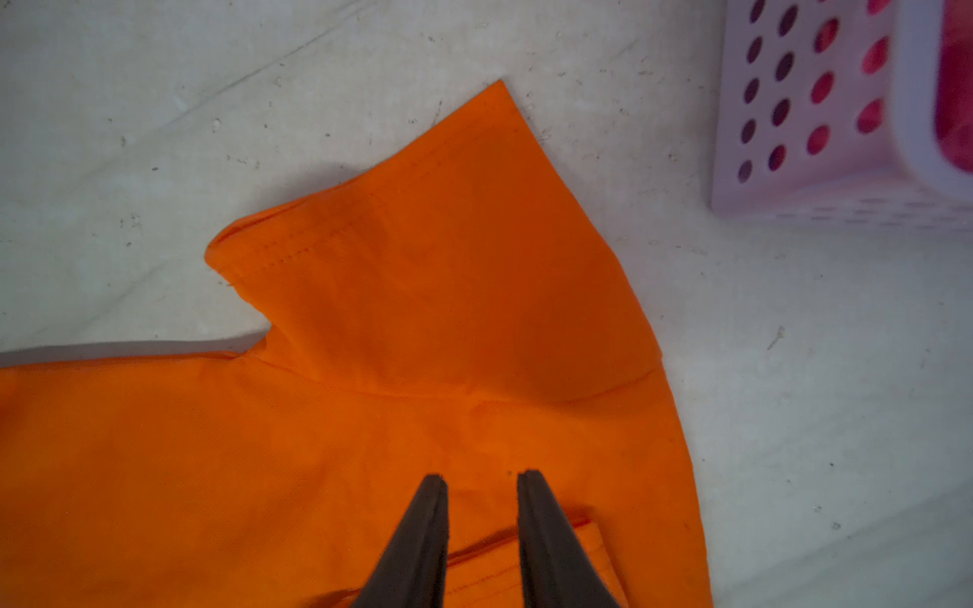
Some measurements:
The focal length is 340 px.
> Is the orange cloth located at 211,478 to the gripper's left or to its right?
Left
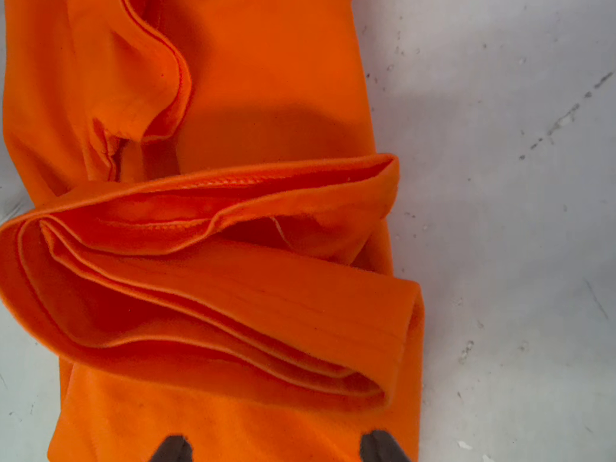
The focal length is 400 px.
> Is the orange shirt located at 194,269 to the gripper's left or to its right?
Left
